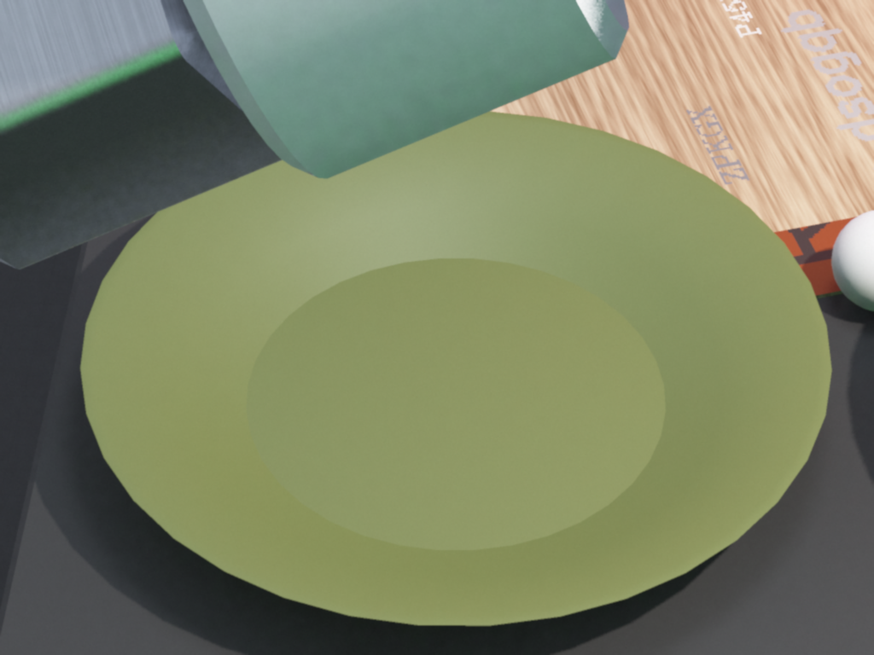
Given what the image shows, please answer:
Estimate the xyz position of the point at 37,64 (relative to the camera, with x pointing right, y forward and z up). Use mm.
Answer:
(-54, 446, 36)

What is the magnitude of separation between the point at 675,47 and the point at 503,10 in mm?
523

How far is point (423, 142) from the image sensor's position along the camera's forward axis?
35.44 inches

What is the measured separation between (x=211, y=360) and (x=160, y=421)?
1.23 inches

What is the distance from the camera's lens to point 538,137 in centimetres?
89.9

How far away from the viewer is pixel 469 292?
0.877m

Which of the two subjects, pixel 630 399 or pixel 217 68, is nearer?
pixel 217 68

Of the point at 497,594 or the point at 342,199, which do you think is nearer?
the point at 497,594

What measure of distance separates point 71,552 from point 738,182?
22.3cm

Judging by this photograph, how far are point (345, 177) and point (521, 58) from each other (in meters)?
0.444

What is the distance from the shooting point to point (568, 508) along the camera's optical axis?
0.819 metres

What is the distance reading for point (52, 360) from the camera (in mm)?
2148

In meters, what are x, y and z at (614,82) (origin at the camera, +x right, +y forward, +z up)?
(0.051, 0.949, 0.071)

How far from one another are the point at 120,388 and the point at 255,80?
39.2 cm

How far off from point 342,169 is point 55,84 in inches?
1.84

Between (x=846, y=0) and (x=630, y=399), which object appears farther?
(x=846, y=0)

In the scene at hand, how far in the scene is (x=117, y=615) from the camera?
2.626 feet

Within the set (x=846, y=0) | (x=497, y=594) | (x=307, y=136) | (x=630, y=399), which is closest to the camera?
(x=307, y=136)

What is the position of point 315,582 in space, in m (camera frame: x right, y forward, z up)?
(-0.029, 0.782, -0.060)

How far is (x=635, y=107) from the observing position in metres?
0.941

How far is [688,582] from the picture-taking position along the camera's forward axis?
0.808 metres

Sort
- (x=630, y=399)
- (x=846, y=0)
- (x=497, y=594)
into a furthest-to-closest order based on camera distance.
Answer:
(x=846, y=0) → (x=630, y=399) → (x=497, y=594)

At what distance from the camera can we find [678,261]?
87.3 cm
